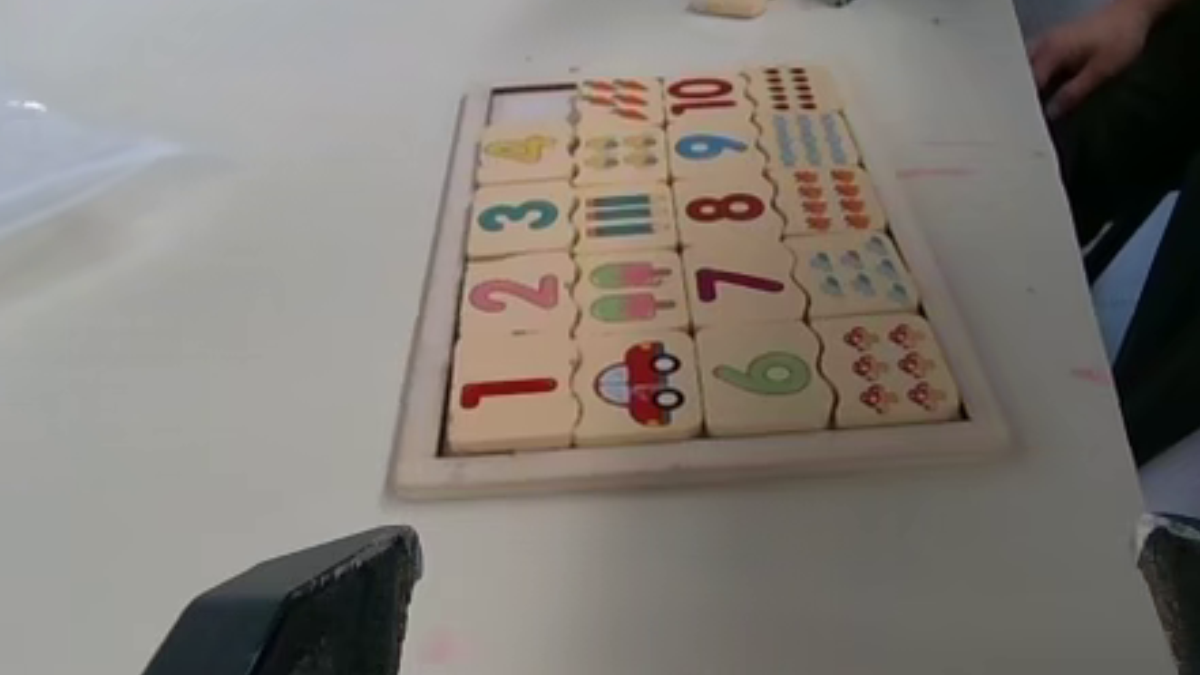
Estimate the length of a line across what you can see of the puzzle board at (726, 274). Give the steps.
Actual size ≈ 13.1 cm
Opposite edges: (425, 292), (933, 262)
Size in pixels = √((933 − 425)² + (292 − 262)²) = 509 px
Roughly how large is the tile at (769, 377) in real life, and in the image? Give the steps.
Actual size ≈ 2.6 cm
Opposite edges: (703, 383), (819, 374)
Size in pixels = √((819 − 703)² + (383 − 374)²) = 116 px
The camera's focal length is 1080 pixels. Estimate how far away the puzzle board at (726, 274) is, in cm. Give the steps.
Depth = focal length × actual size ÷ size in pixels = 1080 × 13.1 ÷ 509 = 27.8 cm
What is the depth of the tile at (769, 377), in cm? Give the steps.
Depth = focal length × actual size ÷ size in pixels = 1080 × 2.6 ÷ 116 = 24.2 cm
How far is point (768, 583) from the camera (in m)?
0.20
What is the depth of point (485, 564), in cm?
20.7
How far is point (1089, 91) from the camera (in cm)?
89.9
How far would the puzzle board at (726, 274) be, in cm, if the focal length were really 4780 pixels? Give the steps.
Depth = focal length × actual size ÷ size in pixels = 4780 × 13.1 ÷ 509 = 123.0 cm
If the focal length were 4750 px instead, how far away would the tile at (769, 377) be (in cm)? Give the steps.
Depth = focal length × actual size ÷ size in pixels = 4750 × 2.6 ÷ 116 = 106.5 cm
